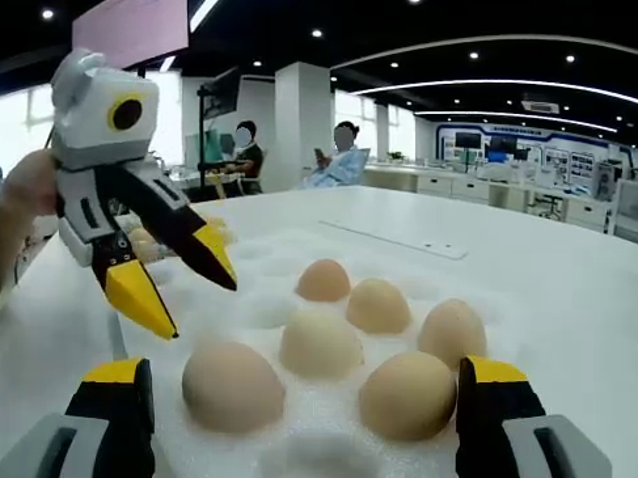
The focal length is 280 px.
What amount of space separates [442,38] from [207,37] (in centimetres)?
340.6

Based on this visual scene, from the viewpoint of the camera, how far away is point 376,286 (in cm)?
17.7

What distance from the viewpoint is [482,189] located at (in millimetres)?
2222

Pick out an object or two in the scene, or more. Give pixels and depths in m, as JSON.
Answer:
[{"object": "egg tray", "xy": [313, 468], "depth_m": 0.072}]

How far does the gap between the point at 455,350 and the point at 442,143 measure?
285.65 inches

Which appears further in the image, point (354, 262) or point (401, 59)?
point (401, 59)

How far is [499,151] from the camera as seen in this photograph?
4334mm

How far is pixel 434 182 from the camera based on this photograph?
102.05 inches

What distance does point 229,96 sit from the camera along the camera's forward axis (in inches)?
65.61

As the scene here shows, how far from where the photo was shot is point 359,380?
4.59 inches

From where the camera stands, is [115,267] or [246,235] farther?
[246,235]

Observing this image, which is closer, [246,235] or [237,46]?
[246,235]

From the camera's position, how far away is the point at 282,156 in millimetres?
4438

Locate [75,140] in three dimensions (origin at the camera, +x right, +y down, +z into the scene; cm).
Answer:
(-15.0, -6.1, 11.3)

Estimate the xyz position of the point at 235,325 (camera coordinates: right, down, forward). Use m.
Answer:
(-0.052, 0.055, 0.162)

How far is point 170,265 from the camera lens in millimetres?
250

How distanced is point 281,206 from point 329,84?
4.367 meters

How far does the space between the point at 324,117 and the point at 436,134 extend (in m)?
3.614
